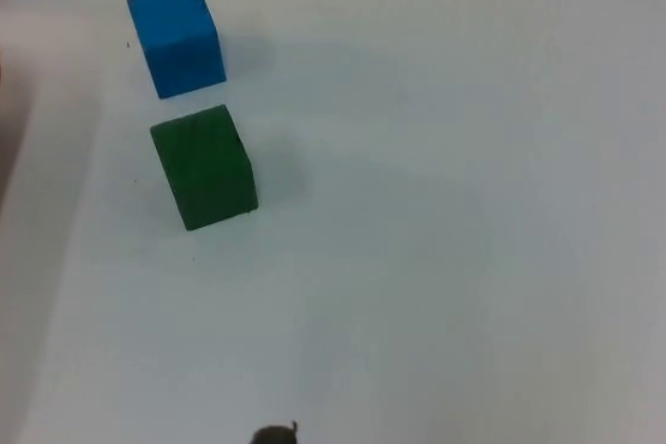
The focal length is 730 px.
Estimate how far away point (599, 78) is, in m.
0.52
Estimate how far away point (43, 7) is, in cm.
54.9
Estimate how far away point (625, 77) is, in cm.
51.9
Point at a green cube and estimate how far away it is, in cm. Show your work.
Pixel: (204, 160)
Endpoints: (188, 115), (226, 219)
Span in the image = sqrt((226 - 188)^2 + (219 - 115)^2) = 111 px
Actual span: about 6.7 cm
Depth = focal length * actual span / span in the image = 730 * 6.7 / 111 = 44.1 cm
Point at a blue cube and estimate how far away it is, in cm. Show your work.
Pixel: (175, 25)
Endpoints: (143, 50), (214, 26)
Span in the image = sqrt((214 - 143)^2 + (50 - 26)^2) = 75 px
Actual span: about 4.8 cm
Depth = focal length * actual span / span in the image = 730 * 4.8 / 75 = 46.7 cm
